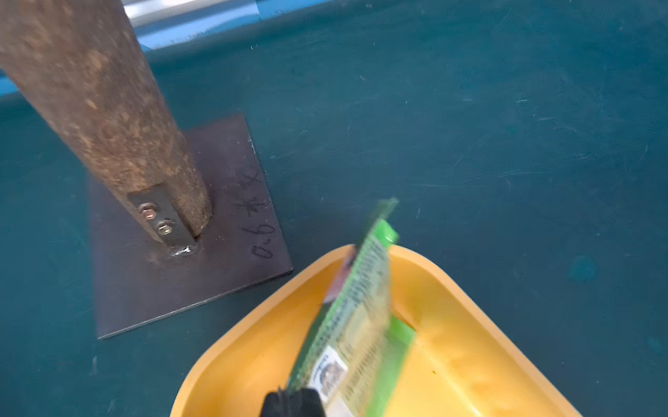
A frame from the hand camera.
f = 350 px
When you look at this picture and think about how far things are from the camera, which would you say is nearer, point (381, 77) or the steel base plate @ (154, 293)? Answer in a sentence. In the depth comparison of point (381, 77) and the steel base plate @ (154, 293), the closer one is the steel base plate @ (154, 293).
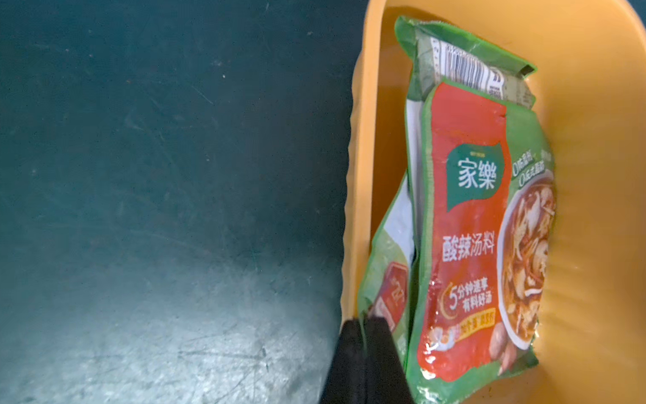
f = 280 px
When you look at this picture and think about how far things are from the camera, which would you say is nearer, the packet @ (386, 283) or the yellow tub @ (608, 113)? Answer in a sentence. In the depth comparison of the packet @ (386, 283) and the yellow tub @ (608, 113), the closer one is the packet.
